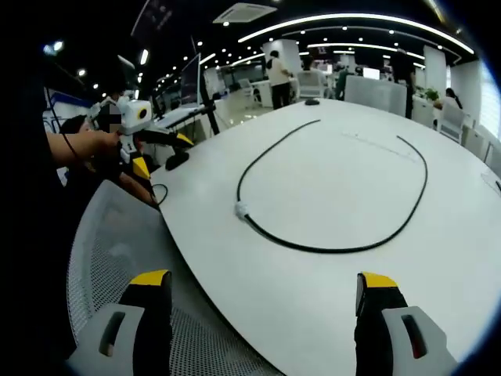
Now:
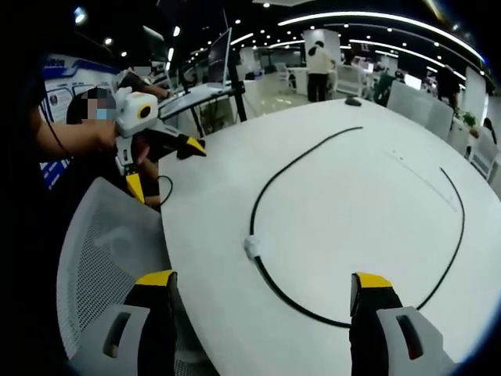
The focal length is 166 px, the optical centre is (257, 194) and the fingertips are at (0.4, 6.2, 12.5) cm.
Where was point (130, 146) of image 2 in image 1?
[132, 141]
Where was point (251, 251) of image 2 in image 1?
[241, 211]
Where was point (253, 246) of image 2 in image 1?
[242, 207]
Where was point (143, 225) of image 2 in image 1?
[147, 221]
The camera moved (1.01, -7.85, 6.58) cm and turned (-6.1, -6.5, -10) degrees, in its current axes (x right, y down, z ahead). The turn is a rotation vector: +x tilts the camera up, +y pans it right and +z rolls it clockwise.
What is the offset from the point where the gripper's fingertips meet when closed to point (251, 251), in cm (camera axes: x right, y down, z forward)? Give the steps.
Match in image 1: (241, 211)
Lens distortion: small
Without the rotation = (241, 211) rotated by (6.1, 6.5, 10) degrees = (259, 192)
Shift in y = 192 - 251 = -59 px
Pixels from centre = 192 - 194 = -2 px
Depth = (focal length * move down - pixels from centre * move ahead) / shift = (166 * (-7.85) - (-2) * 6.58) / (-59) = (-1303.1 - (-13.16)) / (-59) = -1289.94 / (-59) = 21.9 cm
Right of the camera: about -0.8 cm
Down from the camera: about 7.9 cm
Offset = (right, down, depth) - fingertips = (-0.8, 7.9, 21.9) - (0.4, 6.2, 12.5) = (-1.2, 1.7, 9.4) cm
If I closed now, would that point be between the fingertips? no
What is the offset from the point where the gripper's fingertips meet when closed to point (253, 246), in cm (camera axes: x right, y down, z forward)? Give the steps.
Match in image 1: (242, 207)
Lens distortion: small
Without the rotation = (242, 207) rotated by (6.1, 6.5, 10) degrees = (260, 188)
Shift in y = 188 - 246 = -58 px
Pixels from centre = 188 - 194 = -6 px
Depth = (focal length * move down - pixels from centre * move ahead) / shift = (166 * (-7.85) - (-6) * 6.58) / (-58) = (-1303.1 - (-39.48)) / (-58) = -1263.62 / (-58) = 21.8 cm
Right of the camera: about -0.6 cm
Down from the camera: about 7.0 cm
Offset = (right, down, depth) - fingertips = (-0.6, 7.0, 21.8) - (0.4, 6.2, 12.5) = (-1.0, 0.8, 9.3) cm
If I closed now, would that point be between the fingertips? no
